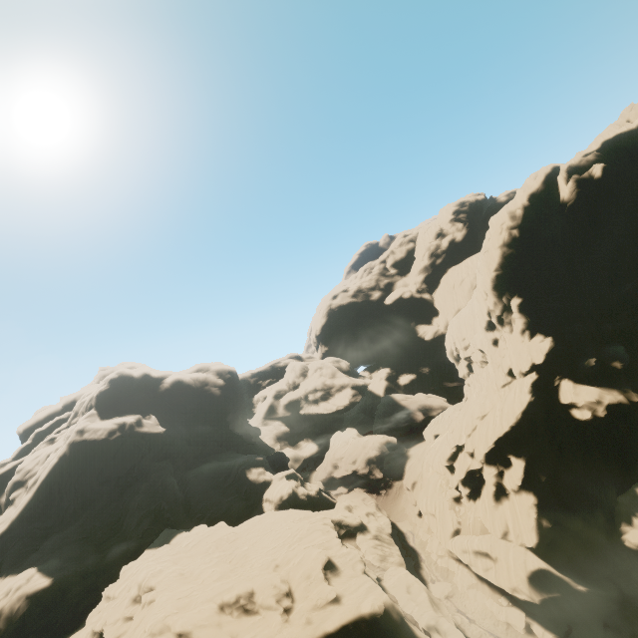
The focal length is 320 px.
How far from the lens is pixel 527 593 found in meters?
30.7

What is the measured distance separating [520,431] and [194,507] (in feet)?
157

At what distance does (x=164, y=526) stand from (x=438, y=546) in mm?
38643

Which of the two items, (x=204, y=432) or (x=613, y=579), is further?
(x=204, y=432)

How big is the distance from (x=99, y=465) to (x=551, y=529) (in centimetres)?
5955

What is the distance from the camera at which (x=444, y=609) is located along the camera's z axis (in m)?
32.1

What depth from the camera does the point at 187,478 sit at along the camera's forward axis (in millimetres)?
55156

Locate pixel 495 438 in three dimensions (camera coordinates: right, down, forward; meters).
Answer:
(19.83, 13.35, 35.75)

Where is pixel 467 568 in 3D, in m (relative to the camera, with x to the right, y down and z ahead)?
(17.71, 29.87, 38.16)

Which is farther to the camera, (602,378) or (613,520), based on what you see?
(602,378)

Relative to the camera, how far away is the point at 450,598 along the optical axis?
36406 millimetres

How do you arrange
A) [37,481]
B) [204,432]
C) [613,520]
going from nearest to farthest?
1. [613,520]
2. [37,481]
3. [204,432]

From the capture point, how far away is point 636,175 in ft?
110

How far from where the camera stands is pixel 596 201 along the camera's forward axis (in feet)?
108

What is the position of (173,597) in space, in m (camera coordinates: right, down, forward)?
(-12.62, 24.24, 27.75)

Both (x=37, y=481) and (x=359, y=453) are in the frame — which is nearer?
(x=37, y=481)

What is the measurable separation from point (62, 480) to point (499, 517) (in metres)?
60.1

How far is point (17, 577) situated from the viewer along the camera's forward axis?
36.8m

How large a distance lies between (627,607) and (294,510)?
1378 inches

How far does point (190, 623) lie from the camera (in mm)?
24531

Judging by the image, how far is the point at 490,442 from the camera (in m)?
36.2

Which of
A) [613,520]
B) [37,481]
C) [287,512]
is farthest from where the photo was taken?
[37,481]

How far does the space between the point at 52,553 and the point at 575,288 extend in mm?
72592
